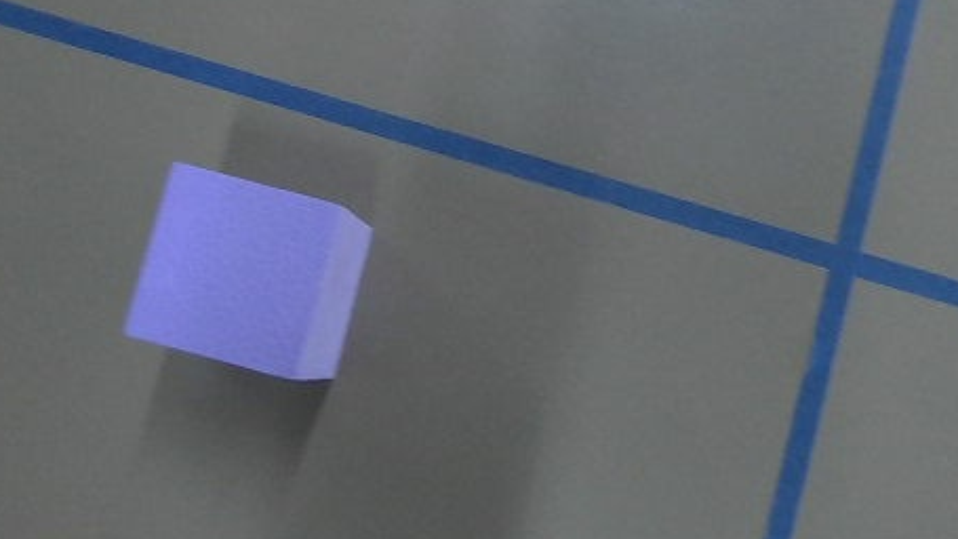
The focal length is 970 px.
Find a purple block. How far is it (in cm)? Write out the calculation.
Position in the image: (249, 274)
Endpoints: (227, 360), (273, 187)
Span in pixels = sqrt((273 - 227)^2 + (360 - 187)^2) = 179 px
Physical span: about 6.0 cm
Distance from the camera = focal length * physical span / span in pixels = 970 * 6.0 / 179 = 32.5 cm
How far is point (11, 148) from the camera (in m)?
0.398
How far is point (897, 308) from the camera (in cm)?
38.2
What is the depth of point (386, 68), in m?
0.399
